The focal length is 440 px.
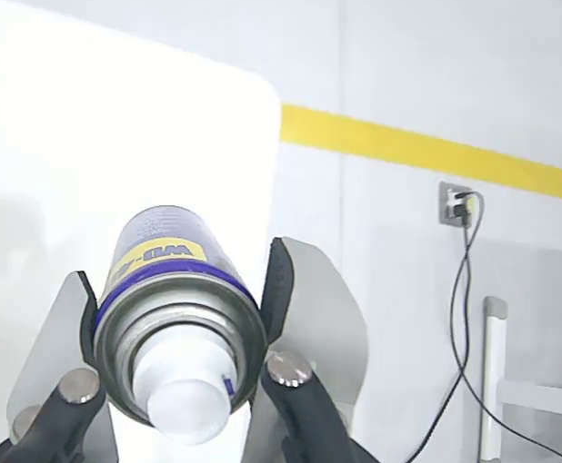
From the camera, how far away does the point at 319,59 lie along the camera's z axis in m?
1.154

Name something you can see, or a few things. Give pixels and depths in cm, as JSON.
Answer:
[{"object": "spray can", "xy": [174, 262], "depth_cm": 10.4}]

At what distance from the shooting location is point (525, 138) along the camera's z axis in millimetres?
1485

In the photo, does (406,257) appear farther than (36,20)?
Yes

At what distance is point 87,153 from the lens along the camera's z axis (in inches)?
11.59

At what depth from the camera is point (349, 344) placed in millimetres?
101

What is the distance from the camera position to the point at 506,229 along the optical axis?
1335 mm

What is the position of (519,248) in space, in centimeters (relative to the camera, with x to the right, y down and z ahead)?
(64.6, 6.4, 135.0)

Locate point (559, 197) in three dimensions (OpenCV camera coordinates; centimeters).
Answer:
(82.3, -8.7, 148.7)

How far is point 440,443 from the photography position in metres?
1.099

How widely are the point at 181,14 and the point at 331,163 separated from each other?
0.485 meters

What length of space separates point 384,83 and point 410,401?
2.640ft

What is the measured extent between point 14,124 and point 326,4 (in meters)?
1.102

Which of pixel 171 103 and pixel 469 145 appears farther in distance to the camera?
pixel 469 145

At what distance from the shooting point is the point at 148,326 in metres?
0.094

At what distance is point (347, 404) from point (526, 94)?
65.78 inches

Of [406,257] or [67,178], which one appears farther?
[406,257]

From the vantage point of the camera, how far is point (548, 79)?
63.12 inches
